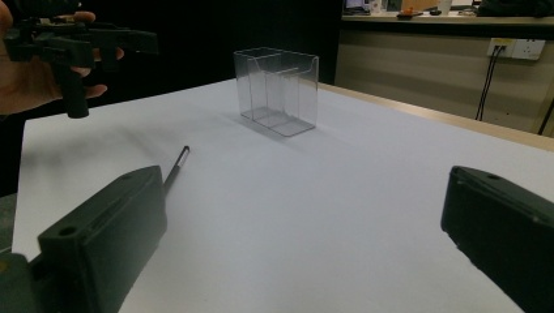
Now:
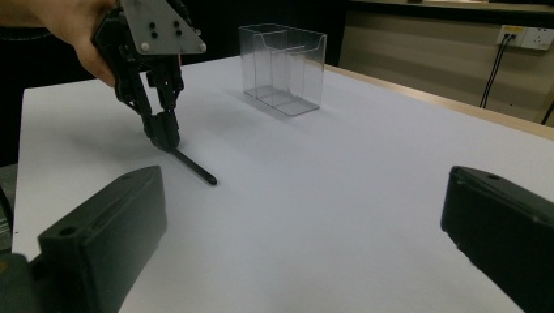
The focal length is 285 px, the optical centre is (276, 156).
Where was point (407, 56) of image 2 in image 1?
[401, 71]
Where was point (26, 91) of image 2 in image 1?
[28, 122]
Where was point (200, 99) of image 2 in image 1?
[198, 123]
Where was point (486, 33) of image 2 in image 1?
[477, 45]
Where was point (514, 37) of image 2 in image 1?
[504, 48]
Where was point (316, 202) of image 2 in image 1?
[315, 224]
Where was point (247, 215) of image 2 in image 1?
[245, 240]
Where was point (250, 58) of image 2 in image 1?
[245, 81]
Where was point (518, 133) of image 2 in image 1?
[514, 145]
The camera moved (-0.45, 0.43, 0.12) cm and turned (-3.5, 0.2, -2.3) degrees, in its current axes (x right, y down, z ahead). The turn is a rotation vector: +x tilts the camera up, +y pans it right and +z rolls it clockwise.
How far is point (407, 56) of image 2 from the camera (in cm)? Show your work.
Same point in image 1: (401, 71)
Lens distortion: small
Corrected for the turn = (401, 71) rotated by (3.5, -0.2, 2.3) degrees = (406, 57)
Shift in x = 406 - 407 = -1 px, too small to triangulate
Depth by eye: about 141.2 cm
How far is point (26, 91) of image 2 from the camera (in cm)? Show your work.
Same point in image 1: (28, 122)
Lens distortion: small
Corrected for the turn = (28, 122) rotated by (3.5, -0.2, 2.3) degrees = (26, 94)
Shift in y = 94 - 91 = 3 px, too small to triangulate
Depth by eye: about 48.2 cm
